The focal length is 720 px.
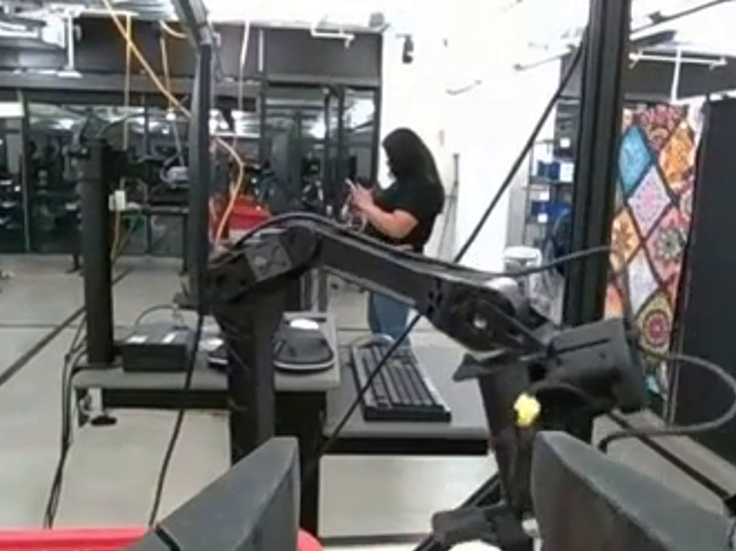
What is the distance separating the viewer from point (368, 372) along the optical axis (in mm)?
1447

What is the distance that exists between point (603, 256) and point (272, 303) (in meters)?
0.345

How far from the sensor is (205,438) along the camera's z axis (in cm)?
337.0

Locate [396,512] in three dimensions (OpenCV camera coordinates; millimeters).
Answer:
(112, 945, 2808)

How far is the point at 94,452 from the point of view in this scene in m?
3.175

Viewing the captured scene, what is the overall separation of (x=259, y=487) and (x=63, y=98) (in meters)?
6.405

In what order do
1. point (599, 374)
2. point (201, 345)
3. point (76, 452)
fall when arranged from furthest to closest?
point (76, 452)
point (201, 345)
point (599, 374)

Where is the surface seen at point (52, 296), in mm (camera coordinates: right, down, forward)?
(-2720, 186, 6093)

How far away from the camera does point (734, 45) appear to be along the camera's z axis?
5011mm

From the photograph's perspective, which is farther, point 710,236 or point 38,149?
point 38,149

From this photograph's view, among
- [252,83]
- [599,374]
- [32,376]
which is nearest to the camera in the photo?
[599,374]

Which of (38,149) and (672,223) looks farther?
(38,149)

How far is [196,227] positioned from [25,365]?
3.714m

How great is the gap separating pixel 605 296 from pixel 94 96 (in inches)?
230.29

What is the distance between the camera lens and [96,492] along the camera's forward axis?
2.799m

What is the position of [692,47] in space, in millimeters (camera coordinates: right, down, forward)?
(2170, -1518, 5001)

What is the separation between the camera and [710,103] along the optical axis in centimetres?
355.5

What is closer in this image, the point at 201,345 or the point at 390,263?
the point at 390,263

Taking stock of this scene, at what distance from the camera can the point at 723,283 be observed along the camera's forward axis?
3370mm

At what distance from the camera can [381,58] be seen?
5.801 m

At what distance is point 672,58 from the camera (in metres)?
5.103

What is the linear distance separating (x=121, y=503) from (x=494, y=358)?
252.8 centimetres

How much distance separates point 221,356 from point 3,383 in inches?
129.80
